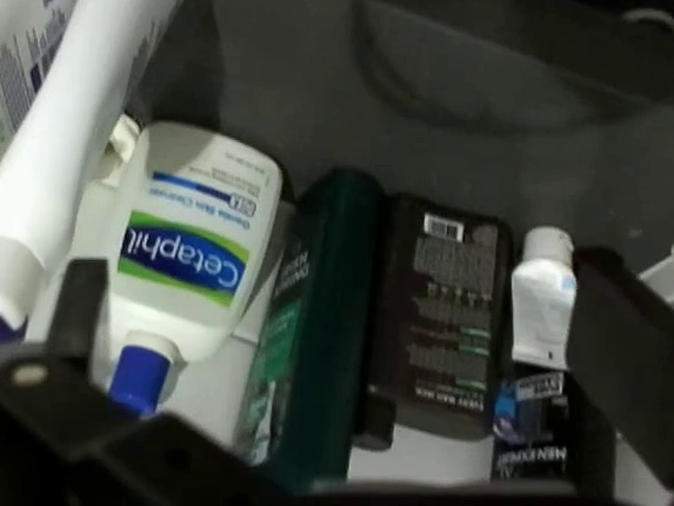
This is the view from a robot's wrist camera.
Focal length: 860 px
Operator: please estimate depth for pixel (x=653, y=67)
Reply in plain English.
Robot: Around 48.8 cm.
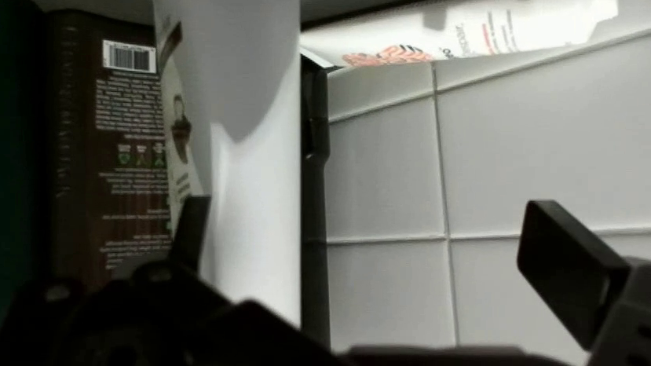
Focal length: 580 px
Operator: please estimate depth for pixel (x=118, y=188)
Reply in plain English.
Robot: Around 24.2 cm.
